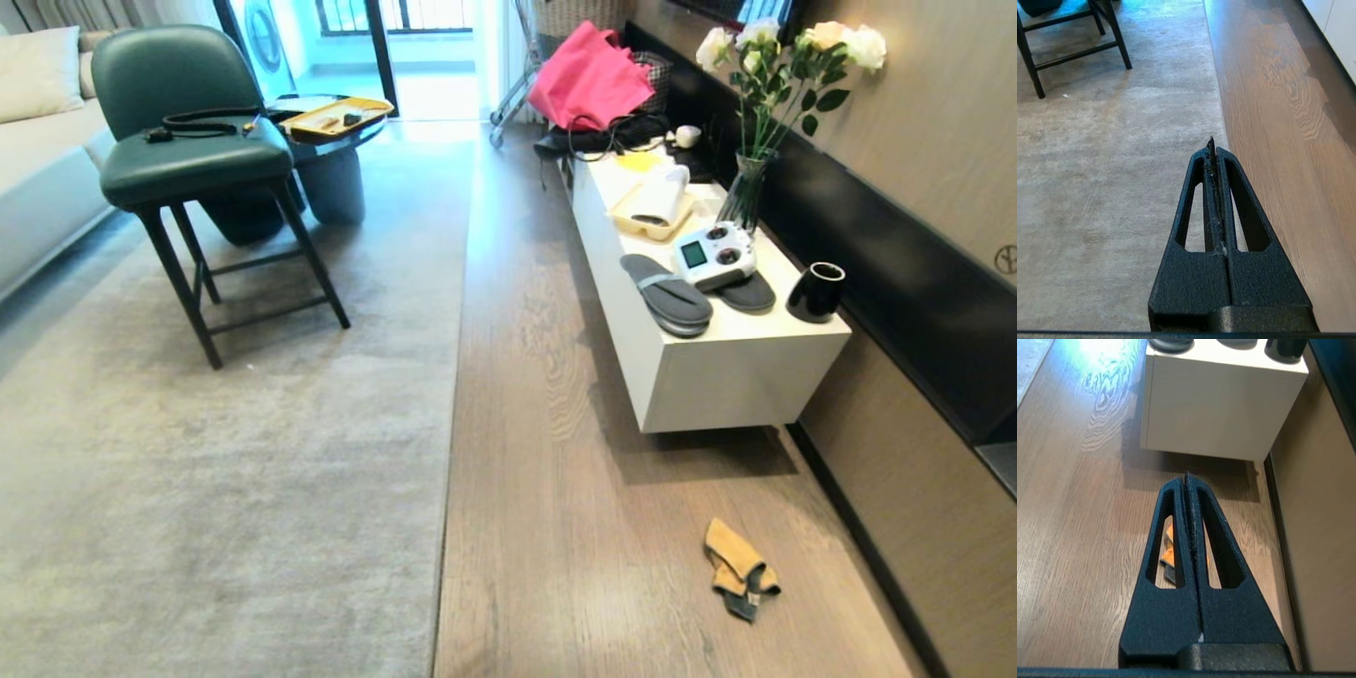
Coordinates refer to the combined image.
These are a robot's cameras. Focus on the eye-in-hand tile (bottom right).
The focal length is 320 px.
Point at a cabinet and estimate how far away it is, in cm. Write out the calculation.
Position in the image: (1217, 415)
Opposite edges: (1143, 377), (1297, 395)
Apparent span = sqrt((1297 - 1143)^2 + (395 - 377)^2) = 155 px
True span ≈ 38.1 cm
Distance from the camera = focal length * true span / apparent span = 320 * 38.1 / 155 = 78.7 cm
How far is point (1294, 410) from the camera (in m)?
0.908
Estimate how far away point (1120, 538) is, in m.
0.882
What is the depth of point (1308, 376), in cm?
84.1
